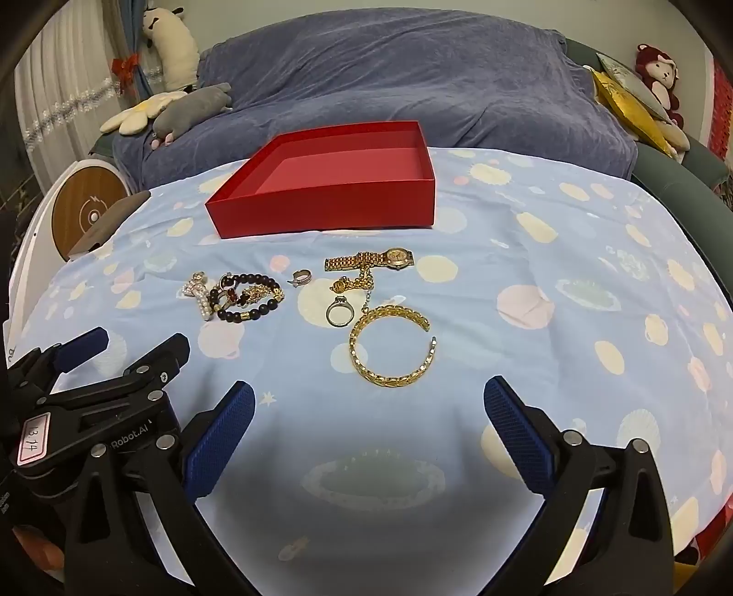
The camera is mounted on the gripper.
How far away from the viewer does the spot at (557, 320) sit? 18.0 centimetres.
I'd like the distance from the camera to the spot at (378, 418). 15.2 centimetres.
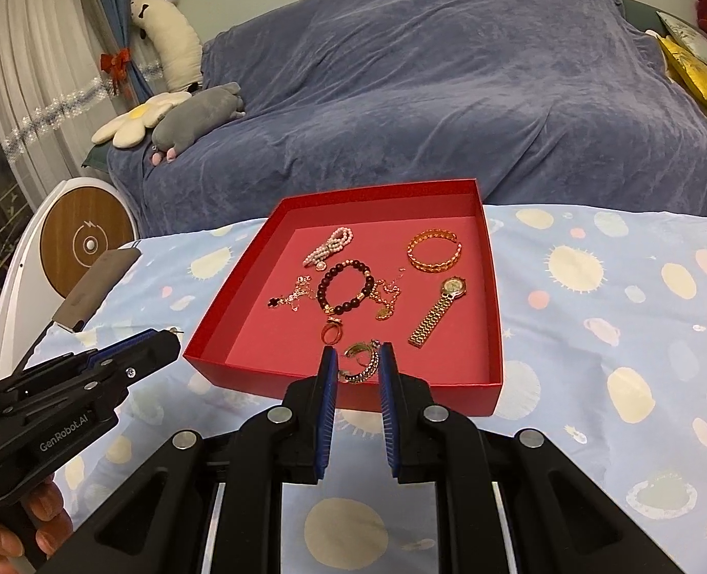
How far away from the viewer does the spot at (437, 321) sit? 25.5 centimetres.
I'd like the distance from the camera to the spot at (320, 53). 97.0 centimetres.
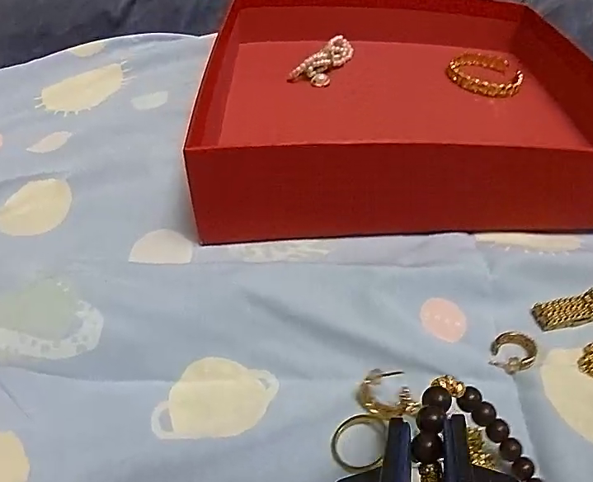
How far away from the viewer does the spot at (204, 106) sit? 23.7 centimetres.
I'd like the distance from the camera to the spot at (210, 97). 25.5 centimetres.
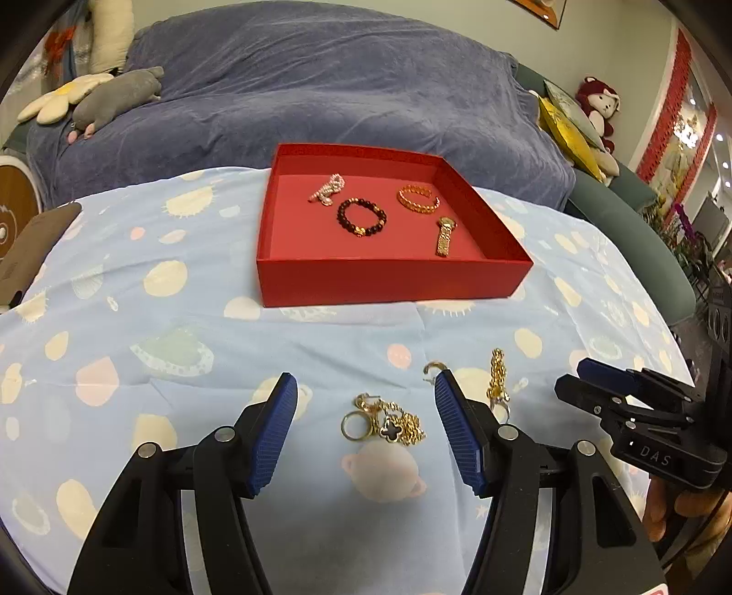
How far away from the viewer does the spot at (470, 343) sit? 22.5 centimetres.
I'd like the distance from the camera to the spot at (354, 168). 36.6 centimetres.
